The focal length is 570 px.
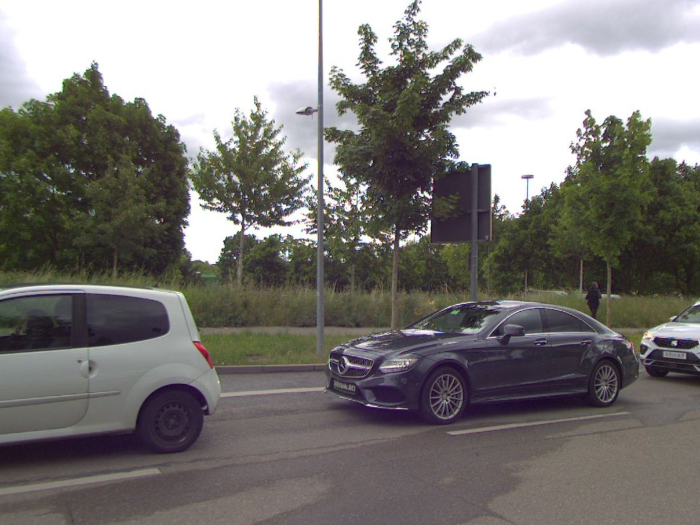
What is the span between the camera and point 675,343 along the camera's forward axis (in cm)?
1069

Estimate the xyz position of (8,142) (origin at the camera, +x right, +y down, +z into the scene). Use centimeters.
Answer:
(-1234, -416, 2040)

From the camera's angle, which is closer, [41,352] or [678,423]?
[41,352]

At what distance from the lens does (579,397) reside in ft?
26.6

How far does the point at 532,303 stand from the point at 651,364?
41.6 feet

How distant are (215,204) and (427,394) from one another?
1415 cm

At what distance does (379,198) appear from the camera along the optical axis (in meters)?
12.6

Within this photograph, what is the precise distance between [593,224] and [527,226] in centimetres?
1436

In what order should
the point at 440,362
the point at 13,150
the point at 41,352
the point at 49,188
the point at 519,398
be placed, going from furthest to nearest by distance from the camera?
the point at 49,188, the point at 13,150, the point at 519,398, the point at 440,362, the point at 41,352

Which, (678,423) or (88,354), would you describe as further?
(678,423)

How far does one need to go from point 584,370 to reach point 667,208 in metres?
29.6

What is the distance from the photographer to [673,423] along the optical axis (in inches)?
263

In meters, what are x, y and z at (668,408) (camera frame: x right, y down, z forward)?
(4.15, 1.84, 7.53)

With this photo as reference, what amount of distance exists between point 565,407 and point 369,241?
17750mm

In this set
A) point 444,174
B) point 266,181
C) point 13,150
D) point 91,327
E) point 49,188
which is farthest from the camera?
point 49,188

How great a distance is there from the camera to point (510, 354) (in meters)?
7.11

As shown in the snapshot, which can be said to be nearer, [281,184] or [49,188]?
[281,184]

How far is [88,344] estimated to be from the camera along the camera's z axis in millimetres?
4725

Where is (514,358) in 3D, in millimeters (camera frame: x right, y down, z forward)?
(2043, 1159, 7143)

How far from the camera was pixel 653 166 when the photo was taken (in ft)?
115

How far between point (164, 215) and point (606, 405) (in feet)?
63.1

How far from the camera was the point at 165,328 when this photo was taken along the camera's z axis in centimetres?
510

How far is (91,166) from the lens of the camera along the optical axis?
26.1 metres
